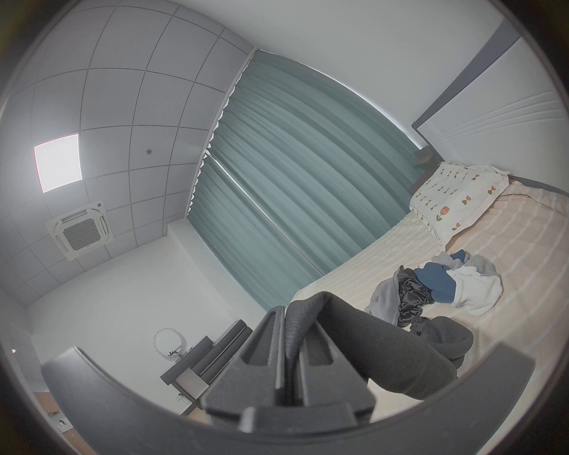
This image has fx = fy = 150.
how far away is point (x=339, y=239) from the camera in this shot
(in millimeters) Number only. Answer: 1666
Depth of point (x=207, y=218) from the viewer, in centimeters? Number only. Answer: 270.2
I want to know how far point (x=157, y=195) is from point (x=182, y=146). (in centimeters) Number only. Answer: 91.0
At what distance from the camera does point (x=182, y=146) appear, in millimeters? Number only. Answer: 1813
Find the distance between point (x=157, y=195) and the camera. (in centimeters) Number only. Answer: 203.5
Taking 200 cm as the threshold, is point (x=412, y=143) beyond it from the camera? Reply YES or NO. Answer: NO.
